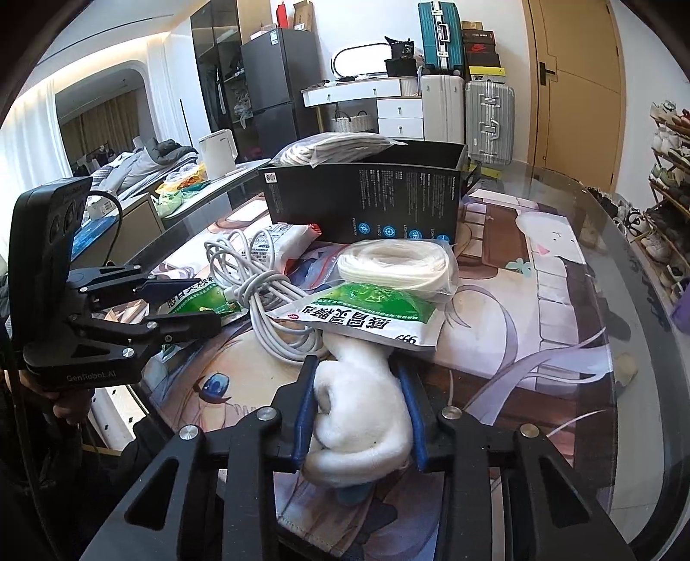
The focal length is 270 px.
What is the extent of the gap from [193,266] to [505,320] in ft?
0.935

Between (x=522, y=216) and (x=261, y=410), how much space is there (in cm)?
31.0

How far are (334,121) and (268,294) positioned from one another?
222.1cm

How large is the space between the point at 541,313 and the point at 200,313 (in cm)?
22.6

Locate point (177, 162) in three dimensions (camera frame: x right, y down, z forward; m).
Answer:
(-1.303, -0.985, 1.383)

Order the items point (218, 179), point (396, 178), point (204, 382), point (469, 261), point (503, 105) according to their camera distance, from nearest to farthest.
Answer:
point (204, 382), point (396, 178), point (469, 261), point (218, 179), point (503, 105)

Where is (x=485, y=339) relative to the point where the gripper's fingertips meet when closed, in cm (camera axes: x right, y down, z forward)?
(7.3, -1.3, 1.1)

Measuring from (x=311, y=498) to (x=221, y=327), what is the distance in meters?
0.125

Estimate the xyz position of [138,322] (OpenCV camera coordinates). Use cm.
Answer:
(-20.4, 2.1, 18.2)

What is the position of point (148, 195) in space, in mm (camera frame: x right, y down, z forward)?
(-612, -302, 548)

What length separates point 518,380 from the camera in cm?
11.8

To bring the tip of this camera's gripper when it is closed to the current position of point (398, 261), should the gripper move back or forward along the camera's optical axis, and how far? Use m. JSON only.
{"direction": "forward", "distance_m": 0.047}

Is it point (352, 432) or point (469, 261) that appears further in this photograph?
point (469, 261)

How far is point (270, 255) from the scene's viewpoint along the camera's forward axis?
0.622 feet

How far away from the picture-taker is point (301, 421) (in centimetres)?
7.6

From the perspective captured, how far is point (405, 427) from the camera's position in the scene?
0.079 m

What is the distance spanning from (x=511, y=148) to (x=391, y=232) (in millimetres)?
1844

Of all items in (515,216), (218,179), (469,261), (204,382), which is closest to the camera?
(204,382)

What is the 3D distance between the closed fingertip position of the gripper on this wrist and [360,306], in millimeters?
33

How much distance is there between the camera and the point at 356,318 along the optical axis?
0.405 ft

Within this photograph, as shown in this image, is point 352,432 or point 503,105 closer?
point 352,432

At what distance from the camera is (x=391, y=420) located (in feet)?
0.263

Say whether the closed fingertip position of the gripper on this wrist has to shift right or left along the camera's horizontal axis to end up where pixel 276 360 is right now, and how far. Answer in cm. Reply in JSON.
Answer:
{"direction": "left", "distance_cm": 4.8}

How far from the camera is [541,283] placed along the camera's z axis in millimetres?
169

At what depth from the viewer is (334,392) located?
90 millimetres

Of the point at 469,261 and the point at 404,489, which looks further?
the point at 469,261

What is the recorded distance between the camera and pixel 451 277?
153mm
